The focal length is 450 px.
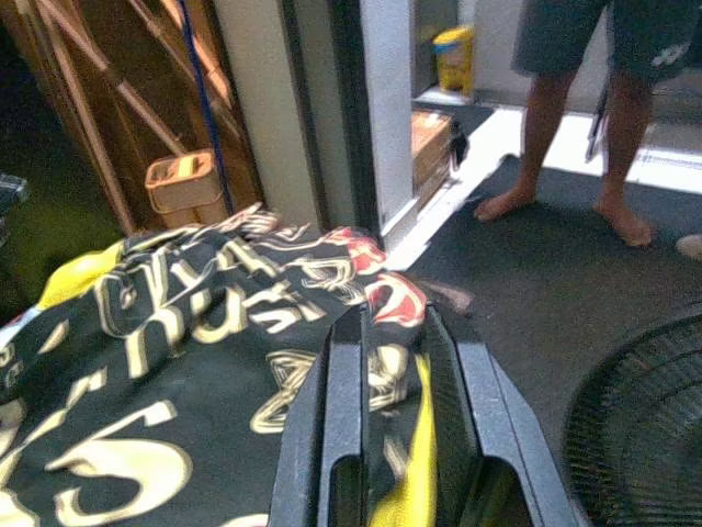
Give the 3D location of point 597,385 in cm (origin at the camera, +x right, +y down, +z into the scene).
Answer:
(21.7, 11.2, 39.0)

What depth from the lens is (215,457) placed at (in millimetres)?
177

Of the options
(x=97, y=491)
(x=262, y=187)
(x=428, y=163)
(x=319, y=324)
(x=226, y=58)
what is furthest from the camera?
(x=428, y=163)

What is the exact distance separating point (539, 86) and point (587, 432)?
1004 mm

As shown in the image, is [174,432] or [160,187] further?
[160,187]

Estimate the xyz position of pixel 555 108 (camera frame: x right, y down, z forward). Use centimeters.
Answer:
(54.4, -39.7, 117.9)

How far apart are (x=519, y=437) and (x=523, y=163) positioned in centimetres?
136.4

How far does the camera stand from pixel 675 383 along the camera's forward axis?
1.157 feet

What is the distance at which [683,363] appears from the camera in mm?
346

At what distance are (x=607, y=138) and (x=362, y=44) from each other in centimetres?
71.0

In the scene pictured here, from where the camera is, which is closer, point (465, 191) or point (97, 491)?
point (97, 491)

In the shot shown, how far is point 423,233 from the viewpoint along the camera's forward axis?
1.337 meters

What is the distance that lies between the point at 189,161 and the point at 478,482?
4.436 feet

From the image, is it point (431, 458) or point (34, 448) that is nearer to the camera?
point (34, 448)

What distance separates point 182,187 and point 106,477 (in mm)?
1172

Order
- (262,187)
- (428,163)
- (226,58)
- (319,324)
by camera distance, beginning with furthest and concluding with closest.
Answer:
1. (428,163)
2. (262,187)
3. (226,58)
4. (319,324)

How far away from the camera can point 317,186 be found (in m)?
1.006

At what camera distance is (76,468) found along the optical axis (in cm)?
17.5

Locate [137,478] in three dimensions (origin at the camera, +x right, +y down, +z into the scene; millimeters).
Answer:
(-81, 84, 171)

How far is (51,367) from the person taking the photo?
209mm

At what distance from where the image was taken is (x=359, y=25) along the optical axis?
915 millimetres

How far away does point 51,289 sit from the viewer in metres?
0.331

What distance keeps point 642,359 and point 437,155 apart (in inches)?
44.50
